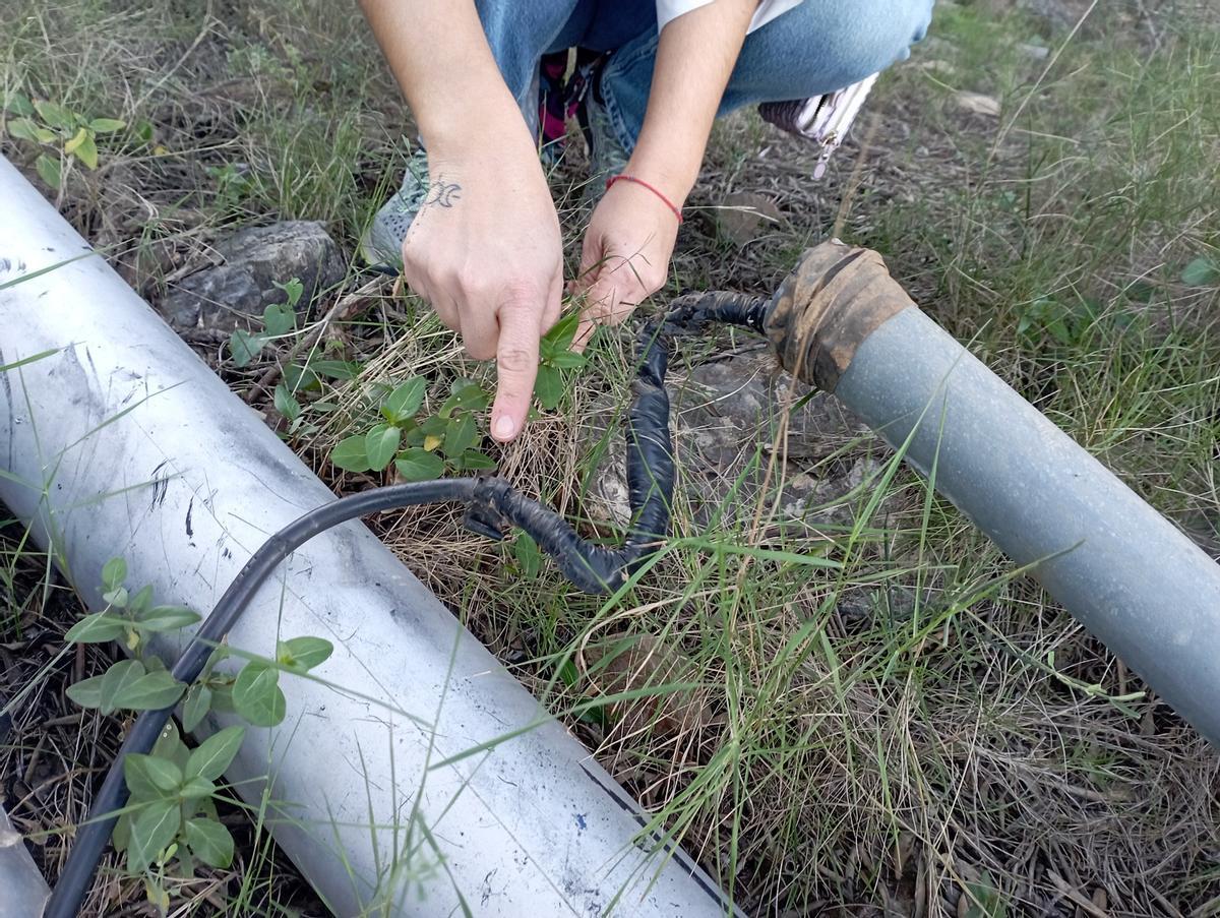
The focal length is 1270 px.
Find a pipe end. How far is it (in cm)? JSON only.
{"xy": [830, 310], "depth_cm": 71.7}
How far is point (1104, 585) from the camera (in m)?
0.672
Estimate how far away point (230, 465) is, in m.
0.710
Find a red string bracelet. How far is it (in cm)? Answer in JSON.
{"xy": [649, 188], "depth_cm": 81.5}
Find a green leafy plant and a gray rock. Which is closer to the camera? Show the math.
Green leafy plant: at (171, 763), depth ≈ 62.4 cm
Gray rock: at (733, 441), depth ≈ 89.4 cm
Depths: 62.4 < 89.4
Answer: green leafy plant
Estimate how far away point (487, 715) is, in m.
0.659
